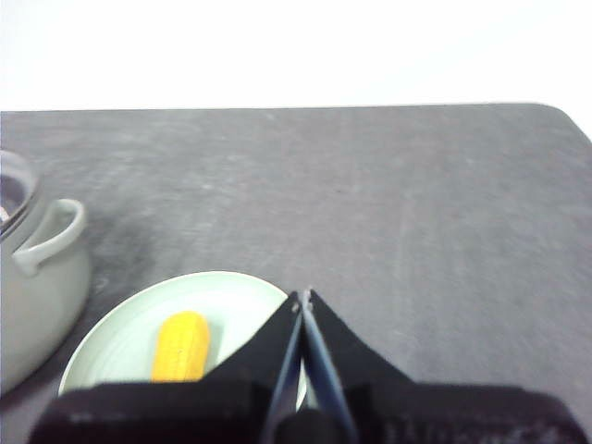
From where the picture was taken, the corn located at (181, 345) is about 13.1 in away.
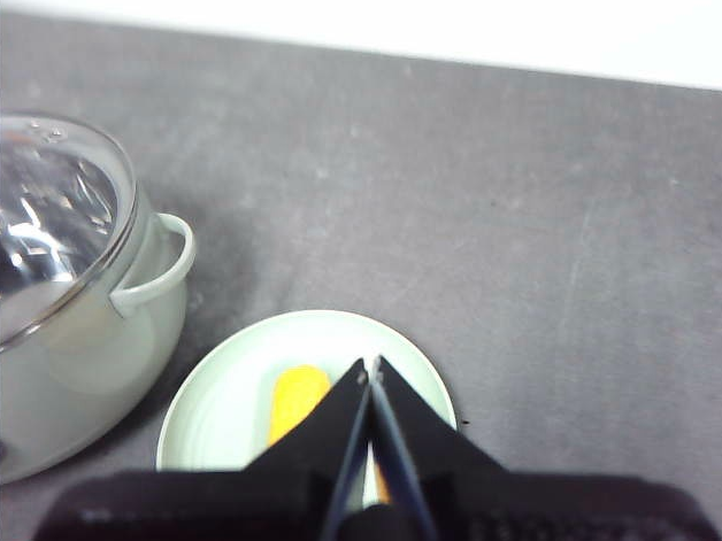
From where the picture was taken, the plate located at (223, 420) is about 15.0 in away.
